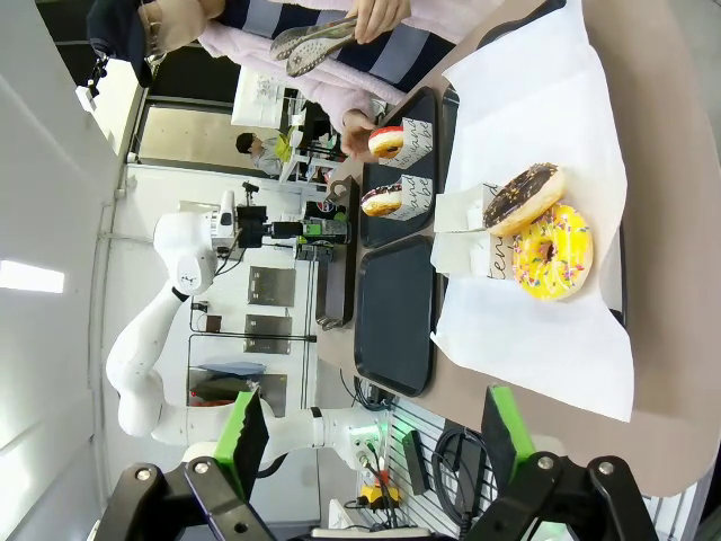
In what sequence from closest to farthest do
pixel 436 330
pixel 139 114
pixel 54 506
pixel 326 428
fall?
pixel 436 330
pixel 326 428
pixel 54 506
pixel 139 114

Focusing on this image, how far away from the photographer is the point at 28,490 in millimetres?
1892

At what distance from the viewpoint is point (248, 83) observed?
2389 mm

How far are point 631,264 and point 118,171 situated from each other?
385.3 cm

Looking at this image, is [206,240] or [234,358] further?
[234,358]

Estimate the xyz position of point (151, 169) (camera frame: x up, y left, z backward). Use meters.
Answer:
(1.013, 1.807, -3.267)

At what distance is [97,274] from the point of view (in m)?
3.064

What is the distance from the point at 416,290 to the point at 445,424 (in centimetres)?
26.7

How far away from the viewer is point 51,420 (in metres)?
2.331

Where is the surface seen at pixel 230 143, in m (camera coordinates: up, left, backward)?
(1.238, 1.100, -3.396)

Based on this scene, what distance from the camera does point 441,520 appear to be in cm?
69.4

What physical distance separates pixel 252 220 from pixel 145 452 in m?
3.437

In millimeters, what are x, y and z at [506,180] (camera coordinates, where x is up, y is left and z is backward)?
(117, -173, -438)

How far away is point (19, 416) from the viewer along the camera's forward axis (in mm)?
1941

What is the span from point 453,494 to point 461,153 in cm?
57.9

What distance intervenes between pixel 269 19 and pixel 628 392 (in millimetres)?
824

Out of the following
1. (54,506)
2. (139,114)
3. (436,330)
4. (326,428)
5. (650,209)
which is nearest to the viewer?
(650,209)

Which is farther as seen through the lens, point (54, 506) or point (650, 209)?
point (54, 506)

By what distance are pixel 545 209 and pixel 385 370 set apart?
447 millimetres

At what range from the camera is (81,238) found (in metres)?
2.767

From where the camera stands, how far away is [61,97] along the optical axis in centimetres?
210.7

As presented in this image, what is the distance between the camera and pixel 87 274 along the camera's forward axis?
2910mm

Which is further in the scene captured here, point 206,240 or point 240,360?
point 240,360
